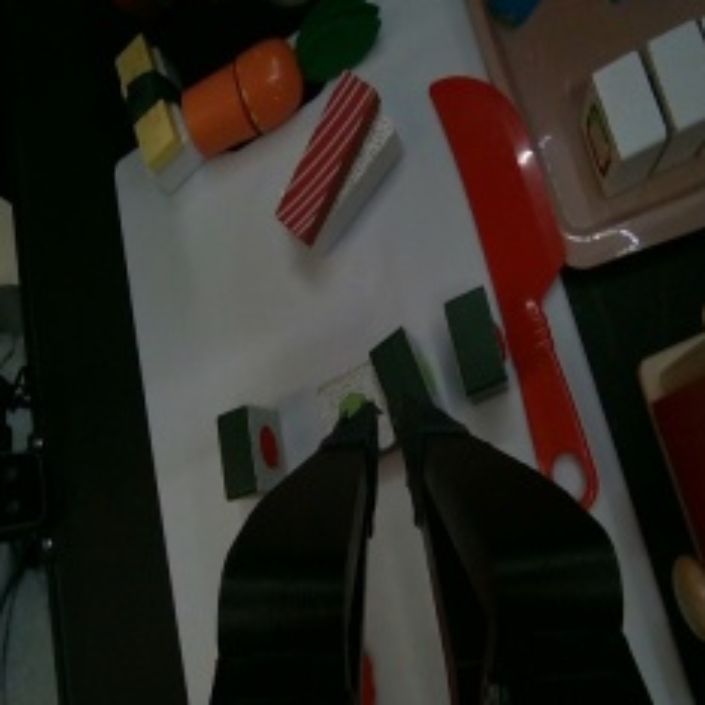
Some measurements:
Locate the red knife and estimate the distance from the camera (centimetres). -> (515,237), 25 cm
